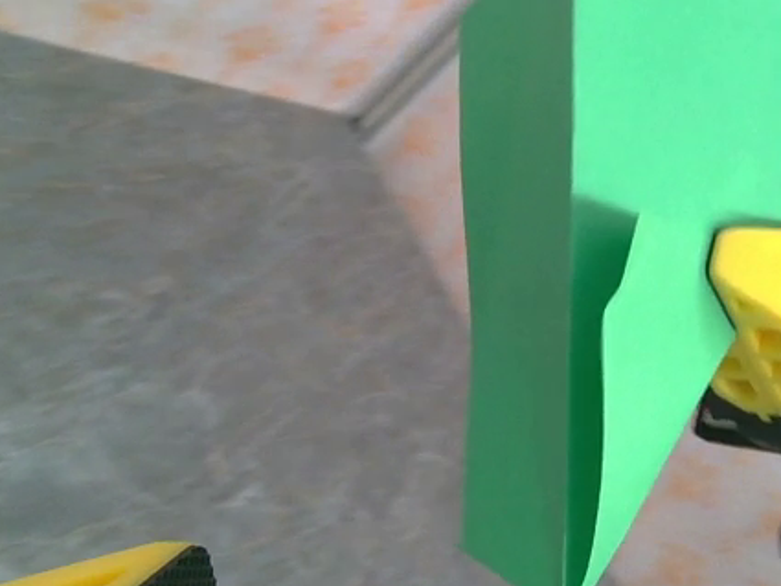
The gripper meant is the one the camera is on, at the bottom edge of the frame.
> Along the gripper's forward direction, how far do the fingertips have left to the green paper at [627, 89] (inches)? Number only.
4.6
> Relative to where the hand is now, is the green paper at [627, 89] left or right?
right
